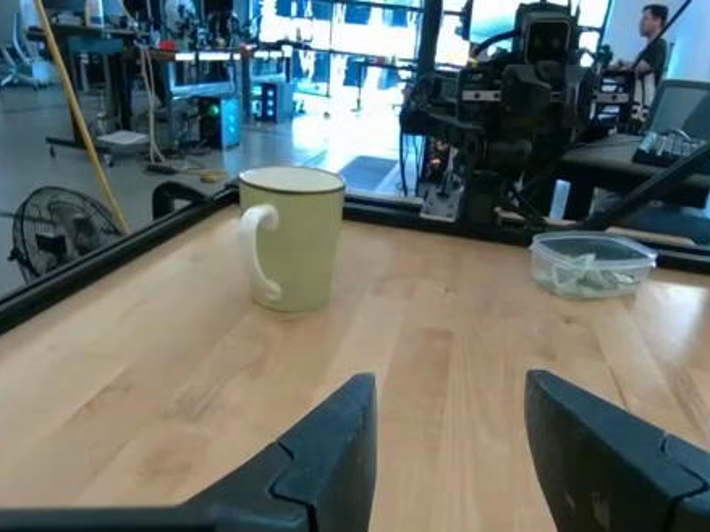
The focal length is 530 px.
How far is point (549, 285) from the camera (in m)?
0.609
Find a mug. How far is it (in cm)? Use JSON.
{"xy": [291, 196], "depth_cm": 43.4}
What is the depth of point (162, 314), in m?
0.460
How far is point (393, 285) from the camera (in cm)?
56.7
